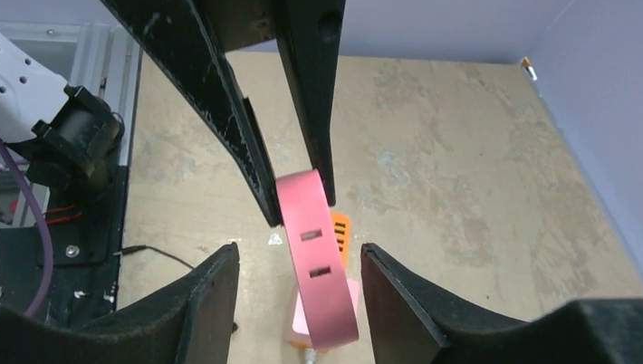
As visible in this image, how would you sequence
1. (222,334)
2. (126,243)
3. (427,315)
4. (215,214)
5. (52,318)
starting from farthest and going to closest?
(215,214), (126,243), (52,318), (222,334), (427,315)

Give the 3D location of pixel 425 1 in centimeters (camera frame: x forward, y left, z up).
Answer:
(66.6, -17.5, 30.6)

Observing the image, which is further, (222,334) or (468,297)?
(468,297)

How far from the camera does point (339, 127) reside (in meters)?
0.61

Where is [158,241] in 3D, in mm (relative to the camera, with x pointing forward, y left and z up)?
(461, 194, -71)

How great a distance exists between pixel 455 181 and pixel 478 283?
156 millimetres

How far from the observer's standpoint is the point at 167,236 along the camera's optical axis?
466mm

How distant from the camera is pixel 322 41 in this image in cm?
11.9

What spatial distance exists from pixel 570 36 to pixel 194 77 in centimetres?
81.3

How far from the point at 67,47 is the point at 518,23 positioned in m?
0.78

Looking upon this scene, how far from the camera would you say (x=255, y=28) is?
149mm

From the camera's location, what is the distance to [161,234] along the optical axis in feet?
1.53

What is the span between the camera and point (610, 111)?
25.80 inches

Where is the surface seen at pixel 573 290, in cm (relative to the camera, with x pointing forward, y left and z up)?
(55.4, -34.7, -14.9)

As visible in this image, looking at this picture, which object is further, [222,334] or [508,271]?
[508,271]

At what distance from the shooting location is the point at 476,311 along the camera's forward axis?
7.8 centimetres

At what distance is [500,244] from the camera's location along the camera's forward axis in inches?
22.16

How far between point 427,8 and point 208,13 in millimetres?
640

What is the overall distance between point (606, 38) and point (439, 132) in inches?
12.50

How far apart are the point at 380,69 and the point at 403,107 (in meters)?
0.09

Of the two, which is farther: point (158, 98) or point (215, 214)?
point (158, 98)

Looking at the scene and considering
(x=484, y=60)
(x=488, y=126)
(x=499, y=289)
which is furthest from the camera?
(x=484, y=60)

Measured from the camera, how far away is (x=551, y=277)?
21.82 inches
